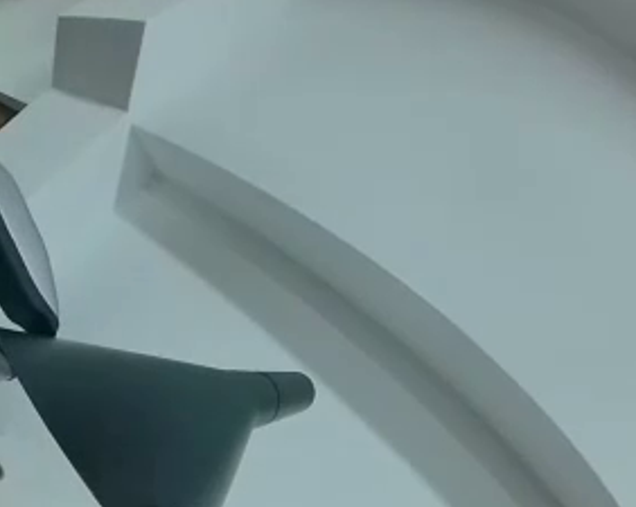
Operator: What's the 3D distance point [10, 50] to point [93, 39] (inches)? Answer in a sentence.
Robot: distance from point [10, 50] to point [93, 39] is roughly 44.4 in
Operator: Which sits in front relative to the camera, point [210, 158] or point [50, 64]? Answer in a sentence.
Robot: Checking point [210, 158] against point [50, 64], the one with less depth is point [210, 158].
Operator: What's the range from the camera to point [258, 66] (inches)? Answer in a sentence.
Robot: In camera coordinates, point [258, 66] has a depth of 33.5 in.
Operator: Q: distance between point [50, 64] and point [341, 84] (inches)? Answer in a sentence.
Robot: A string stretched from point [50, 64] to point [341, 84] would measure 43.4 in.
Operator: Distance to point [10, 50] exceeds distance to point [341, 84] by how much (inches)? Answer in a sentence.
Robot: In this image, point [10, 50] is behind point [341, 84] by roughly 14.5 in.
